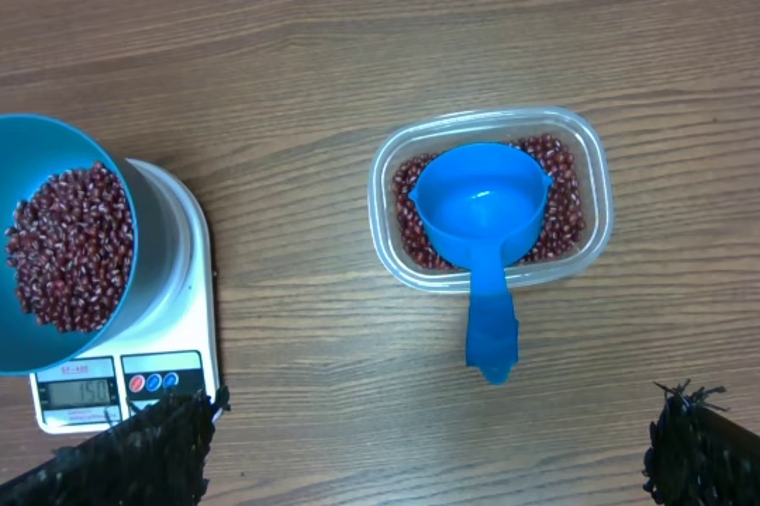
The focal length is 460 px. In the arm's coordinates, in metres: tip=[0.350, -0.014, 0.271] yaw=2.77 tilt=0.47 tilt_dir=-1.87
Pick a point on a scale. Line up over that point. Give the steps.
Scale: at (155, 360)
Going straight down, the gripper lands at: (451, 306)
Offset right in the picture: about -0.240 m
Offset up in the picture: about -0.046 m
Picture right, in the arm's axes = (cos(yaw), sin(yaw)) = (cos(2.77), sin(2.77)) = (-0.932, 0.363)
Picture up, in the arm's axes = (-sin(yaw), cos(yaw)) = (-0.363, -0.932)
Move = offset right * picture right + offset up * picture up = -0.240 * (-0.932, 0.363) + (-0.046) * (-0.363, -0.932) = (0.240, -0.044) m
New position = tip + move = (0.350, -0.014) + (0.240, -0.044) = (0.590, -0.058) m
Distance to move = sqrt(0.240^2 + (-0.044)^2) = 0.244 m
Lined up before moving (within 0.02 m)? 0.244 >= 0.02, so no
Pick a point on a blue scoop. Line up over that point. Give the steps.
Blue scoop: at (480, 190)
Going straight down, the gripper lands at: (451, 306)
Offset right in the picture: about 0.020 m
Offset up in the picture: about 0.088 m
Picture right, in the arm's axes = (cos(yaw), sin(yaw)) = (cos(2.77), sin(2.77)) = (-0.932, 0.363)
Picture up, in the arm's axes = (-sin(yaw), cos(yaw)) = (-0.363, -0.932)
Move = offset right * picture right + offset up * picture up = 0.020 * (-0.932, 0.363) + 0.088 * (-0.363, -0.932) = (-0.051, -0.075) m
New position = tip + move = (0.350, -0.014) + (-0.051, -0.075) = (0.299, -0.089) m
Distance to move = sqrt((-0.051)^2 + (-0.075)^2) = 0.091 m
Lined up before moving (within 0.02 m)? 0.091 >= 0.02, so no
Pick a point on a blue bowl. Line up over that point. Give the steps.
Blue bowl: at (40, 148)
Going straight down, the gripper lands at: (451, 306)
Offset right in the picture: about -0.297 m
Offset up in the picture: about 0.115 m
Picture right, in the arm's axes = (cos(yaw), sin(yaw)) = (cos(2.77), sin(2.77)) = (-0.932, 0.363)
Picture up, in the arm's axes = (-sin(yaw), cos(yaw)) = (-0.363, -0.932)
Move = offset right * picture right + offset up * picture up = -0.297 * (-0.932, 0.363) + 0.115 * (-0.363, -0.932) = (0.235, -0.215) m
New position = tip + move = (0.350, -0.014) + (0.235, -0.215) = (0.585, -0.229) m
Distance to move = sqrt(0.235^2 + (-0.215)^2) = 0.319 m
Lined up before moving (within 0.02 m)? 0.319 >= 0.02, so no
